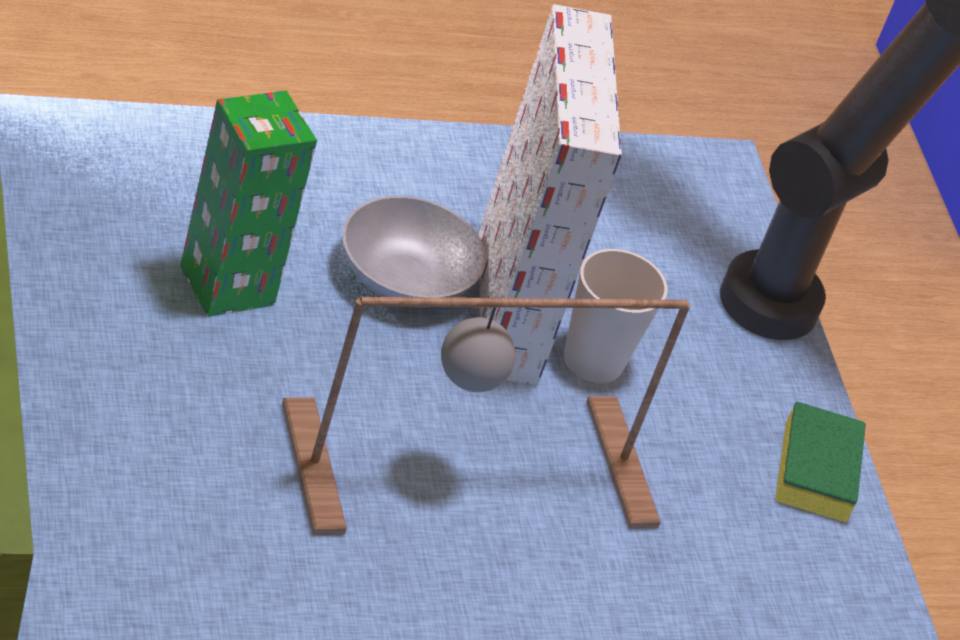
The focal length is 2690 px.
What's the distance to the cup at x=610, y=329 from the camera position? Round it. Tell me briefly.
Depth: 257 centimeters.

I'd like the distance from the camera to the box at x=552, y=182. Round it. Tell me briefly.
I'd estimate 243 centimeters.

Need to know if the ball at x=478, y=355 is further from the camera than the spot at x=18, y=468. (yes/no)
yes

